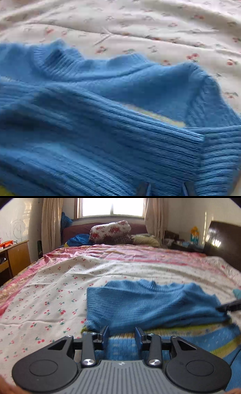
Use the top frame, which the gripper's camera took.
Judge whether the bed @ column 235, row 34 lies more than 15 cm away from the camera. yes
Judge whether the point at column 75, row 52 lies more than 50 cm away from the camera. no
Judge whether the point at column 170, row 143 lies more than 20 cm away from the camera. no
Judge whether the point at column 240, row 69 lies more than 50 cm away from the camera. no
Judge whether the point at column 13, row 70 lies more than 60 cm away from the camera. no
